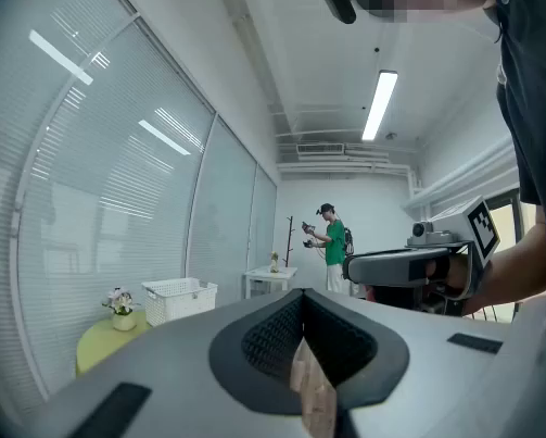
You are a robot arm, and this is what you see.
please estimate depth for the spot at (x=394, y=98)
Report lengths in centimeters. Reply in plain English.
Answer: From where the picture was taken, the spot at (x=394, y=98) is about 170.3 centimeters away.
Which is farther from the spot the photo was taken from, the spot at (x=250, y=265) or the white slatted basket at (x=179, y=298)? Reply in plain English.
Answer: As for the spot at (x=250, y=265) and the white slatted basket at (x=179, y=298), the farther away is the spot at (x=250, y=265).
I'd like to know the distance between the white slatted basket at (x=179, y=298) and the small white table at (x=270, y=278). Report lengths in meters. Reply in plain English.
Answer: The white slatted basket at (x=179, y=298) and the small white table at (x=270, y=278) sit about 1.480 meters from each other.
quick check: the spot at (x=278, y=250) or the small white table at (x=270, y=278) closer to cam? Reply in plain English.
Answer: For the spot at (x=278, y=250) versus the small white table at (x=270, y=278), closer to the camera is the small white table at (x=270, y=278).
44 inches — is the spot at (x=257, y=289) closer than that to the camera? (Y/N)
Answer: N
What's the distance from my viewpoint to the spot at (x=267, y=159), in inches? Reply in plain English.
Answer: The z-distance from the camera to the spot at (x=267, y=159) is 112.2 inches.
